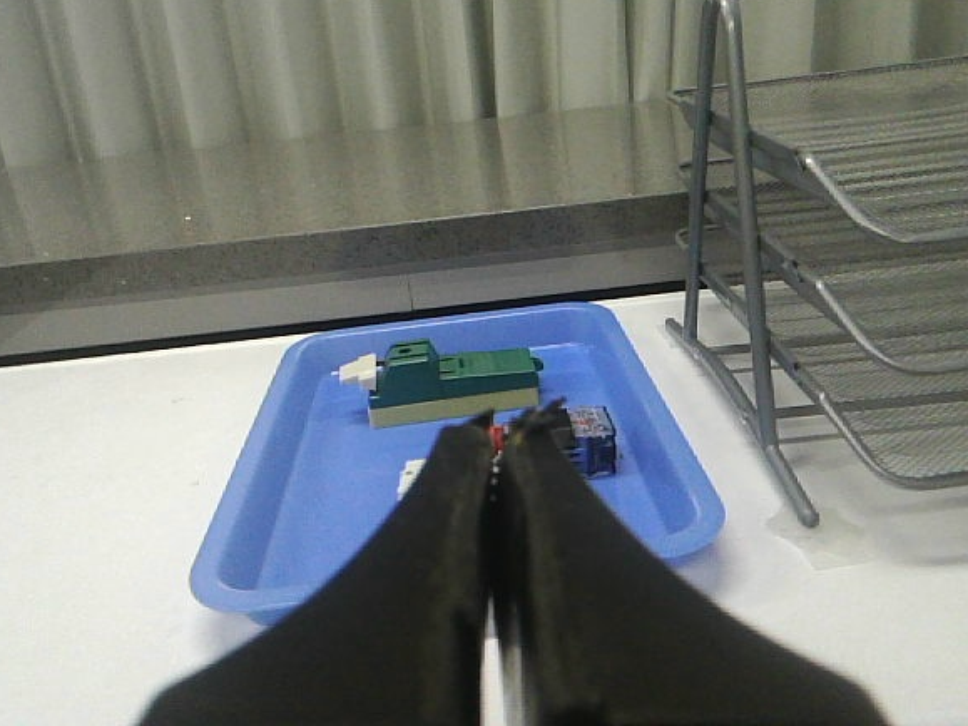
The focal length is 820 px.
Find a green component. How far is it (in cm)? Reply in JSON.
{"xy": [420, 378], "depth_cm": 56.5}
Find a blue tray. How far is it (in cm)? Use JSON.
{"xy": [313, 482], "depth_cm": 51.6}
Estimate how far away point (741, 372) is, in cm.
58.3
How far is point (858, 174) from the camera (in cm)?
47.5
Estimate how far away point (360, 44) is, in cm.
125.0
